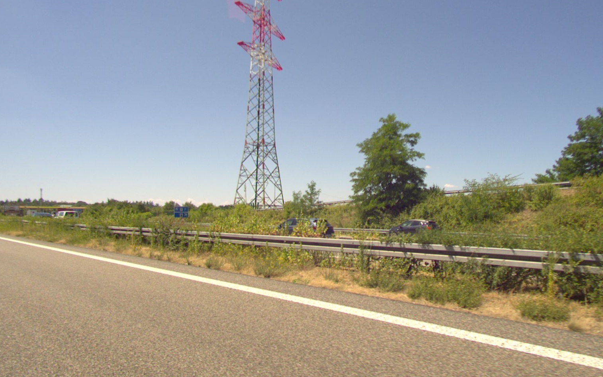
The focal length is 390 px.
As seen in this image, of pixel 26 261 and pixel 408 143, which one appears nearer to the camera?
pixel 26 261

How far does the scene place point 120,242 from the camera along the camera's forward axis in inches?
685

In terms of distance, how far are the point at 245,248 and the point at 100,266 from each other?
4.12 metres

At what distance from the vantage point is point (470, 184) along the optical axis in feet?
108

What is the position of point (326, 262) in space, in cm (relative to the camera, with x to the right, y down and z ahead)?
(70, 199, 1073)

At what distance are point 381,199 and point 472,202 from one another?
996 cm

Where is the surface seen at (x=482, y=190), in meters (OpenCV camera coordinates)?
(16.84, 0.14, 35.74)

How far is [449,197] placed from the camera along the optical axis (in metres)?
38.7

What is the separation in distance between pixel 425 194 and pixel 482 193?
20.8 ft

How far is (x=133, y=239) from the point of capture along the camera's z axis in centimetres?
1769

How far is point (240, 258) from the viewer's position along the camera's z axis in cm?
1044

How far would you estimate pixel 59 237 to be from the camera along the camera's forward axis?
22.9m

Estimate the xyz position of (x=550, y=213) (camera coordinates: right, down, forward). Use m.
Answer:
(19.28, 1.88, 29.45)

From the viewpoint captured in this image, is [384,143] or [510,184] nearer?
[510,184]

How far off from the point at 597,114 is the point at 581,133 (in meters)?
2.48

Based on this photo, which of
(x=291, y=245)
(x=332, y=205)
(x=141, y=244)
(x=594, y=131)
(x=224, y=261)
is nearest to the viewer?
(x=291, y=245)

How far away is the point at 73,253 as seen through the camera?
607 inches

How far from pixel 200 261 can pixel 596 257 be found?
985 cm

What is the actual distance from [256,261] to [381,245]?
3.71m

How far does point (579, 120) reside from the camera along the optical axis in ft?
127

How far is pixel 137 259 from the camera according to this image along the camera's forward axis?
12935mm

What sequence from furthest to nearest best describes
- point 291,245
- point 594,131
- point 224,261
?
point 594,131 → point 224,261 → point 291,245

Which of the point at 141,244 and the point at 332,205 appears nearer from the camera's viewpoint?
the point at 141,244
